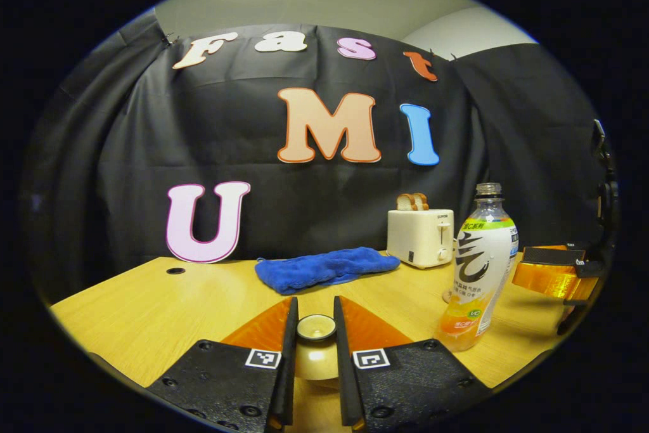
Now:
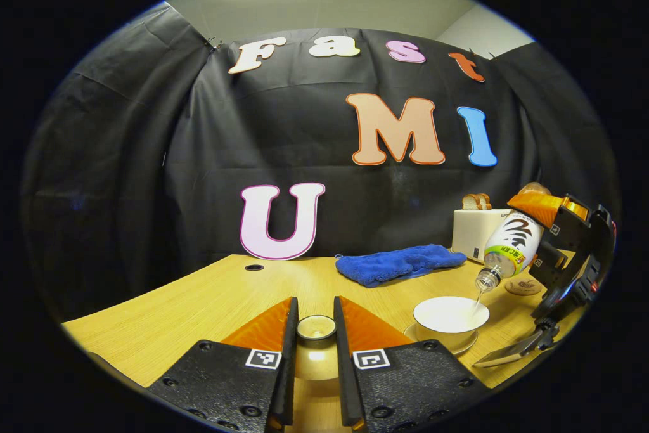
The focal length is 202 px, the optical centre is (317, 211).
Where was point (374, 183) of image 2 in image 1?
[301, 182]
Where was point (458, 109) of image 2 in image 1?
[401, 106]
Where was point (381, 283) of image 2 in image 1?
[298, 290]
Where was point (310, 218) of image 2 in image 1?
[233, 219]
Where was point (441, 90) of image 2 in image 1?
[385, 87]
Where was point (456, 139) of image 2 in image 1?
[395, 137]
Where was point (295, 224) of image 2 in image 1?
[218, 225]
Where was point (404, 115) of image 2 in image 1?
[338, 111]
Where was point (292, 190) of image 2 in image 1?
[217, 189]
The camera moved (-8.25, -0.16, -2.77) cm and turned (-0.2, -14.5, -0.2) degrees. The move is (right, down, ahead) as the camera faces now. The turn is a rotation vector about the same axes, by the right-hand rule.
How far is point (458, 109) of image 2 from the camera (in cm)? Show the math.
Match in image 1: (401, 106)
Lens distortion: too large to triangulate
Depth ≈ 59.1 cm
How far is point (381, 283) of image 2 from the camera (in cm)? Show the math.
Match in image 1: (298, 290)
Lens distortion: too large to triangulate
Depth ≈ 40.4 cm
